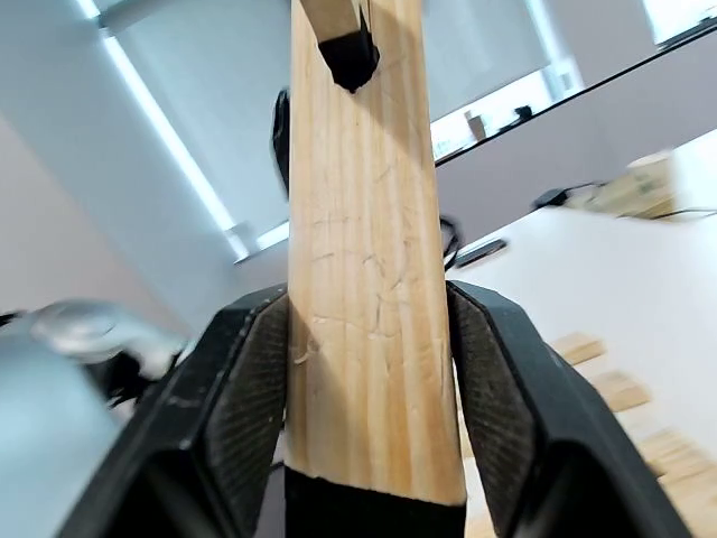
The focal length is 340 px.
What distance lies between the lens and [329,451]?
0.076 metres

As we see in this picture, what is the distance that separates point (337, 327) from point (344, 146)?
1.94 inches

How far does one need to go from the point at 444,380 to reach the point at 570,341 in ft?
1.369

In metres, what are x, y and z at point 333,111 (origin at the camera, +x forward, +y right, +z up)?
(0.095, -0.010, 0.046)

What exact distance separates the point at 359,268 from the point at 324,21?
0.197 feet

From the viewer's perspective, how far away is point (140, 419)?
5.6 centimetres

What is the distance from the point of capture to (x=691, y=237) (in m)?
0.509

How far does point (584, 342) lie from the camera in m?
0.408

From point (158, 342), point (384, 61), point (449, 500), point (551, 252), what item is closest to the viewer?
point (449, 500)

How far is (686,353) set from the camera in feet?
1.120

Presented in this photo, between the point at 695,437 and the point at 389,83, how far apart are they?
362 millimetres

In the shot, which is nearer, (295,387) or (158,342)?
(295,387)

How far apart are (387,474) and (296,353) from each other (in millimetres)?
34

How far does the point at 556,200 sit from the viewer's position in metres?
0.941

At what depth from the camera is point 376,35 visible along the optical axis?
9.6 centimetres

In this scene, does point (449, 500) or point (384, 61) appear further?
point (384, 61)

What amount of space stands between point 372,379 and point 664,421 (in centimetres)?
34.9

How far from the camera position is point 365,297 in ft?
0.271

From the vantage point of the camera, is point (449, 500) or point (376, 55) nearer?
point (449, 500)

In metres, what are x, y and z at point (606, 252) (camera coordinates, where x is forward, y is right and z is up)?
(0.588, 0.409, 0.041)

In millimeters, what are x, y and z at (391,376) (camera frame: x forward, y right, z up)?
(77, 5, -23)

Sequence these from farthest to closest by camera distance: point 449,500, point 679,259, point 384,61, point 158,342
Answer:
point 679,259
point 158,342
point 384,61
point 449,500

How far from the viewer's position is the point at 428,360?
77 mm
